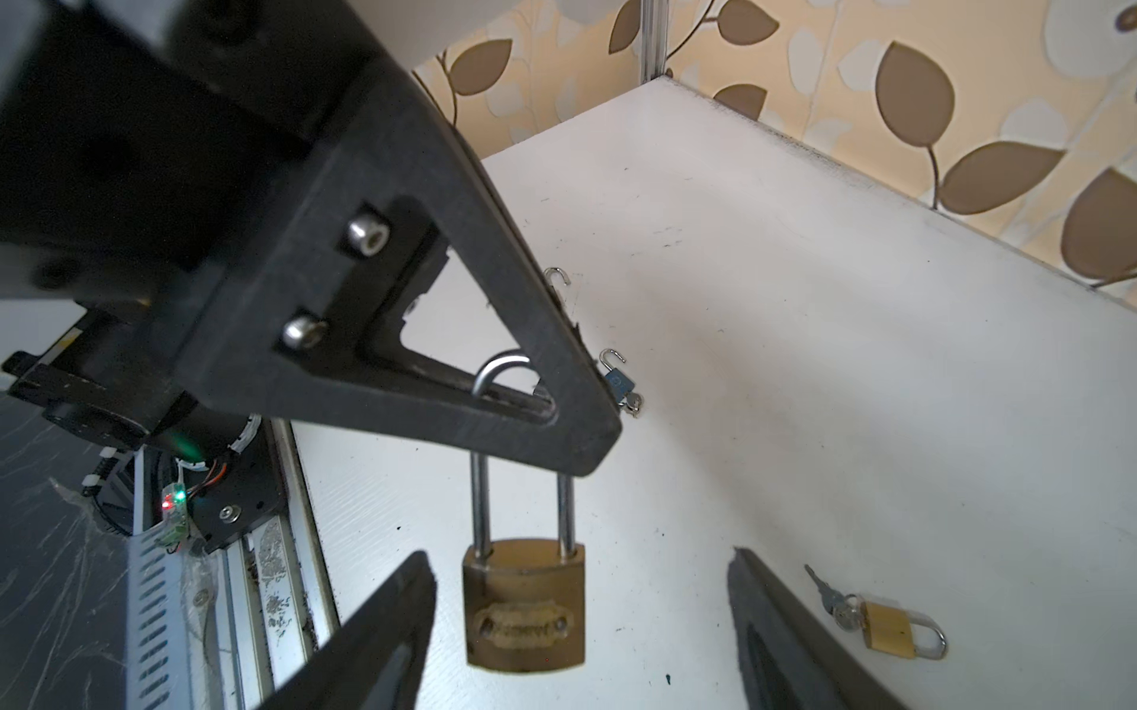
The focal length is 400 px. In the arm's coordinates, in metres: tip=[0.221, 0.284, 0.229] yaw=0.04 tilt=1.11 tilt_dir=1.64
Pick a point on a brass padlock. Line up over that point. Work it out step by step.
Brass padlock: pixel (523, 606)
Going straight down, the gripper lands at: (578, 572)
Gap right in the image ≈ -0.013 m
Gap up in the image ≈ -0.005 m
Image right, in the arm's axes = (cos(yaw), sin(yaw)) = (cos(0.04), sin(0.04)) = (0.999, 0.040)
Image up, in the arm's axes = (-sin(yaw), cos(yaw)) = (-0.040, 0.999)
Move = gap right * image right + gap up * image up = -0.013 * (0.999, 0.040) + (-0.005) * (-0.040, 0.999) = (-0.013, -0.006) m
Goal = tip + move = (0.221, 0.284) + (-0.013, -0.006) = (0.208, 0.278) m
Distance to move = sqrt((-0.013)^2 + (-0.006)^2) = 0.014 m
Lined up before moving (within 0.02 m)? 0.014 < 0.02, so yes
